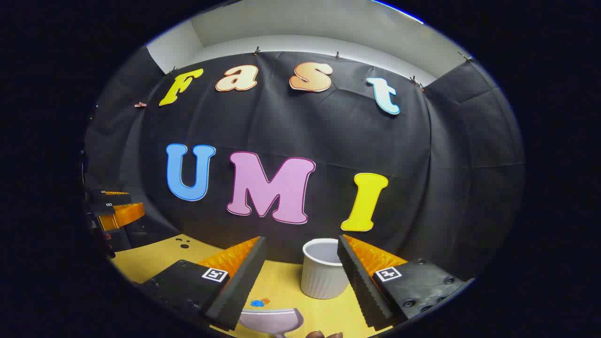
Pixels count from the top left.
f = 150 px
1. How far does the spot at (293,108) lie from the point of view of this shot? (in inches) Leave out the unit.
22.2
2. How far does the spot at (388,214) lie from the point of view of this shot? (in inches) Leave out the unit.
23.3
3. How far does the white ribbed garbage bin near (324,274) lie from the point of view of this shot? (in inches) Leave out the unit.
13.5
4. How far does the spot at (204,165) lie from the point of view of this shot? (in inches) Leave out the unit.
21.3
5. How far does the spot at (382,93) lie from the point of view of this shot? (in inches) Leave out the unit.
22.8
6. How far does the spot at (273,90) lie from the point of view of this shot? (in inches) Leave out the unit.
22.1
